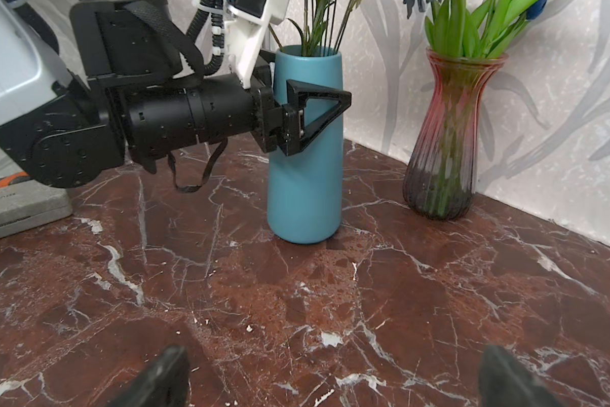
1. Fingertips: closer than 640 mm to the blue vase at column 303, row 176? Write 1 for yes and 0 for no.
1
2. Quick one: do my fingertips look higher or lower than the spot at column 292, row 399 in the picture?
higher
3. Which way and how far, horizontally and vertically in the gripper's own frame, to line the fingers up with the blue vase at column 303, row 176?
left 26 mm, then down 101 mm
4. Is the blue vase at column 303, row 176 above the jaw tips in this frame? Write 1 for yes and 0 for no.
1
